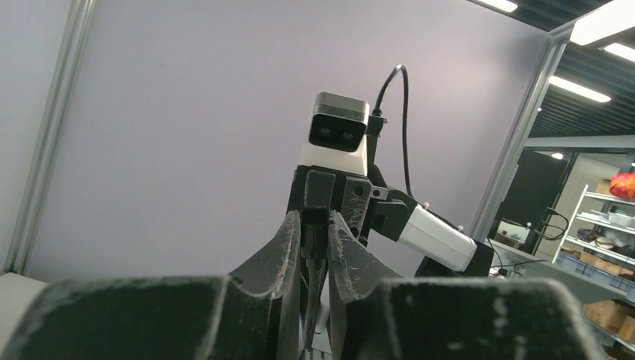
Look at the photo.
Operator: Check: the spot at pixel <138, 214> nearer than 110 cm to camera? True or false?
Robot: True
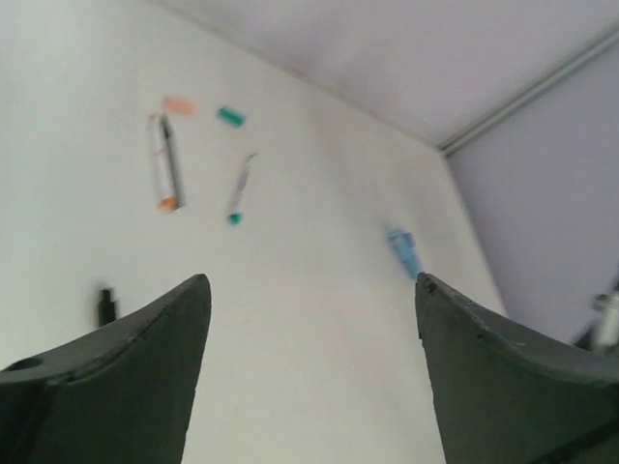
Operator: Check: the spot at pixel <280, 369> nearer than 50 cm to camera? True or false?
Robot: True
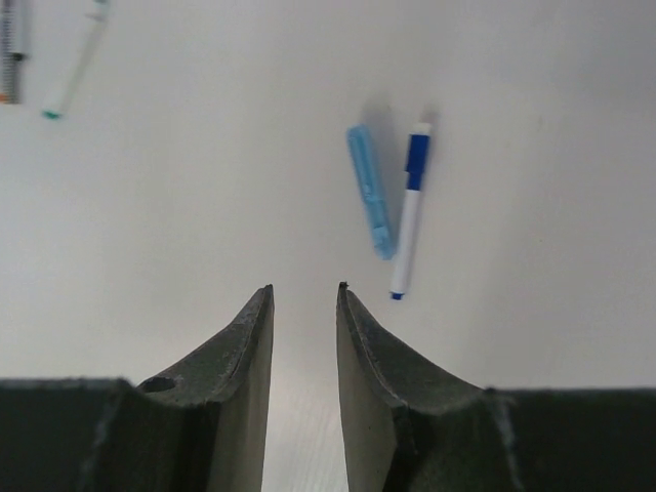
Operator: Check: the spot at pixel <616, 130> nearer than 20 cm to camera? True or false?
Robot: False
